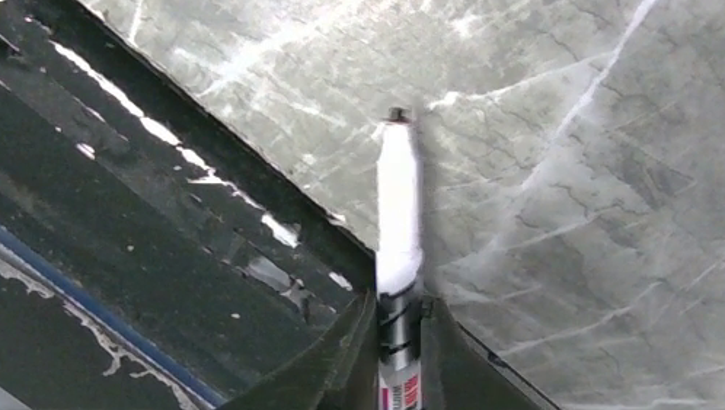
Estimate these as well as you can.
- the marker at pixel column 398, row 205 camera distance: 133 mm
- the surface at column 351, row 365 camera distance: 100 mm
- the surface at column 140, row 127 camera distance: 151 mm
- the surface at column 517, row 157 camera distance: 126 mm
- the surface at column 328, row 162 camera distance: 140 mm
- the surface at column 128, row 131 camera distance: 152 mm
